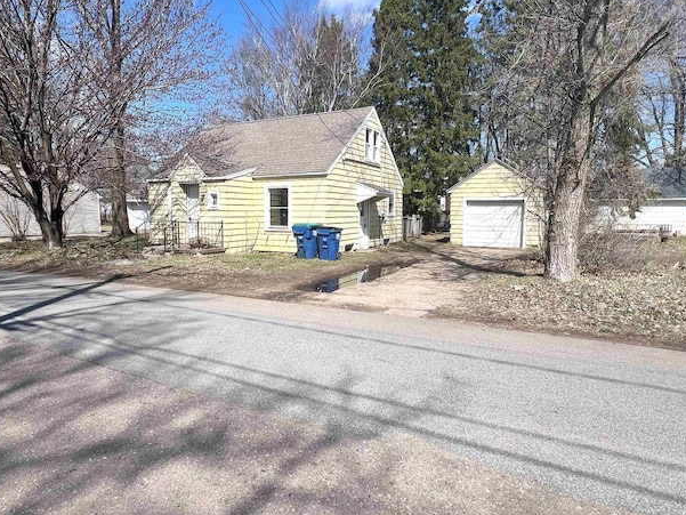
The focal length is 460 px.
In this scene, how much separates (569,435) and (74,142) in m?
15.6

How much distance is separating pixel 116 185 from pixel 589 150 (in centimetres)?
1573

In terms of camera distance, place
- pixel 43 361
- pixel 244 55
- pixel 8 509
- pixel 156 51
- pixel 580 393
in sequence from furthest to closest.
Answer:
pixel 244 55 → pixel 156 51 → pixel 43 361 → pixel 580 393 → pixel 8 509

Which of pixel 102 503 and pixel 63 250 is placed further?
pixel 63 250

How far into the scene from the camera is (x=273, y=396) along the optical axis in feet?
13.1

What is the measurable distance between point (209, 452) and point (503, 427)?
2125mm

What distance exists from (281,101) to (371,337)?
29135 mm

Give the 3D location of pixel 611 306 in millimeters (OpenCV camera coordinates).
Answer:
(4312, 786, 7489)

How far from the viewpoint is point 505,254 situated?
17.4m

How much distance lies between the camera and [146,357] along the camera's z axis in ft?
16.4

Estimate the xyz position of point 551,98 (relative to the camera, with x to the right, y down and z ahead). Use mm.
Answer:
(4775, -3634, 10558)

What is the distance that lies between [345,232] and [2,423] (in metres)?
13.9

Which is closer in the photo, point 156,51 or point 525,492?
point 525,492

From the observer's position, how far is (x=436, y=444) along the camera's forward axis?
3203 millimetres

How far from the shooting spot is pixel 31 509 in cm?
245

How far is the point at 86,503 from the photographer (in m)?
2.52

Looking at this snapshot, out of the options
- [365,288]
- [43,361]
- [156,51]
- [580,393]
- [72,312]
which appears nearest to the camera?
[580,393]

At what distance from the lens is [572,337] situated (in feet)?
20.1

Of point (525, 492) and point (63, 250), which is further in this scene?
point (63, 250)

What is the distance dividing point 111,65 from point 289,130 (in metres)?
6.77

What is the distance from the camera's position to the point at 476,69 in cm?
2977

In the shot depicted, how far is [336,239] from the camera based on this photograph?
14663mm

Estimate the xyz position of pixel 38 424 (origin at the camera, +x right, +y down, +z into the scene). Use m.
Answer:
(-2.29, 1.25, 3.43)
